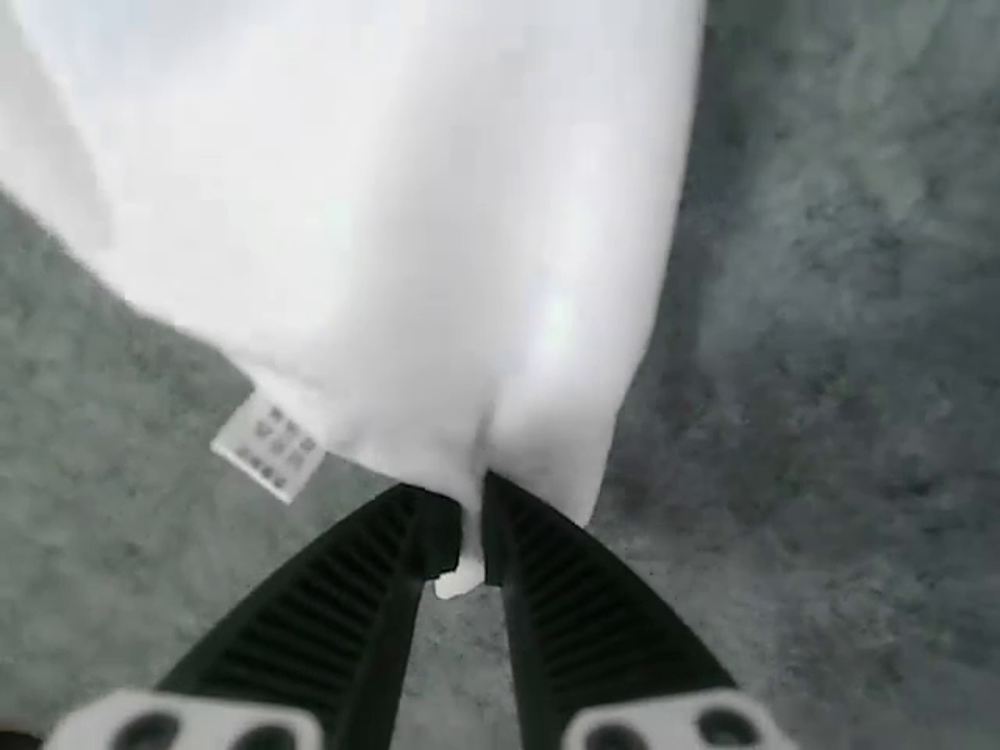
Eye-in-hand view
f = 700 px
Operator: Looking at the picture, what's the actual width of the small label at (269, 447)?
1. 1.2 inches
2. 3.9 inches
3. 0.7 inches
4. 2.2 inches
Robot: 3.
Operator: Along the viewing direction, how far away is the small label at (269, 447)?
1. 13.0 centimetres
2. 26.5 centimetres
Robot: 1.
